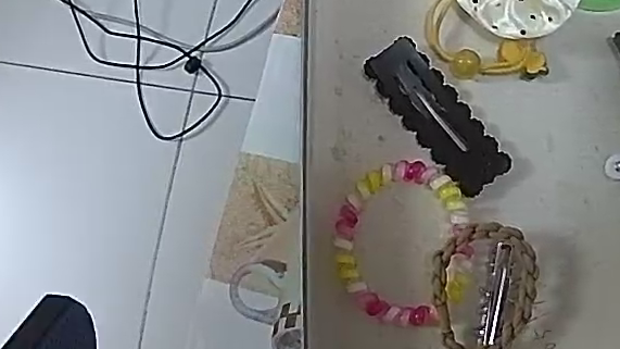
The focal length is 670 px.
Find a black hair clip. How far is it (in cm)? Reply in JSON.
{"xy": [404, 78], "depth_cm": 31.3}
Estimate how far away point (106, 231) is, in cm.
88.2
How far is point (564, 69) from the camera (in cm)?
32.4
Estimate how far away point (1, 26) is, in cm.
97.6
